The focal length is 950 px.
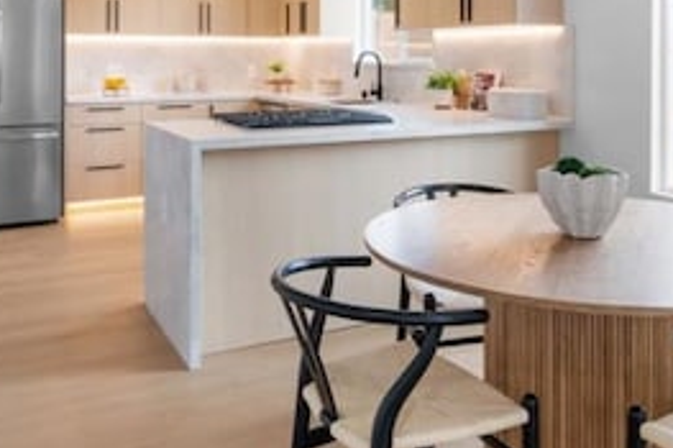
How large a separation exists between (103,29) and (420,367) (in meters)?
6.69

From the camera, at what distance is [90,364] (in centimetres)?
396

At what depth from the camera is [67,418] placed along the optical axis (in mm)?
3358

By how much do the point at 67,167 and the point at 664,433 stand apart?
655 centimetres

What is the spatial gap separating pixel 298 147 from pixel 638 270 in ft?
7.96

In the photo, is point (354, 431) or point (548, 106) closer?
point (354, 431)

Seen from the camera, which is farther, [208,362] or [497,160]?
[497,160]

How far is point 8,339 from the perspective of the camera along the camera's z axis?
4337 mm

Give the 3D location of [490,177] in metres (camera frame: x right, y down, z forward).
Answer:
(0.79, -0.23, 4.86)

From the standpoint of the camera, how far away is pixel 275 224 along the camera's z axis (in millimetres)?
4237

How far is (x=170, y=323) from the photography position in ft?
14.0

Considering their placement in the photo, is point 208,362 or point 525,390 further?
point 208,362

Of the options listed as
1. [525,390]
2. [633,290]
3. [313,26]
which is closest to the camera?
[633,290]

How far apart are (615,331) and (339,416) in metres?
0.68

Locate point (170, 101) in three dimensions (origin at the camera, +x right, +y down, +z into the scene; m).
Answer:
(-1.38, -1.01, 8.02)

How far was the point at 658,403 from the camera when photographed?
2150 mm

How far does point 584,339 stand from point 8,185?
5807mm

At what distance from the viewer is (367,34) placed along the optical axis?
7.93 m

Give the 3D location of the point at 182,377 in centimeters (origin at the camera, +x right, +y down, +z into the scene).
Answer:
(-62, 62, 380)

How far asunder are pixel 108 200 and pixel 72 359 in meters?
3.99

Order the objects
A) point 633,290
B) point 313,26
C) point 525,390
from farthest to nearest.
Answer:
point 313,26 > point 525,390 > point 633,290

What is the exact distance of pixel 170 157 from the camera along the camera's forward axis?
4.27 metres

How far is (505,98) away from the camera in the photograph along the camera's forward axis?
5.13m
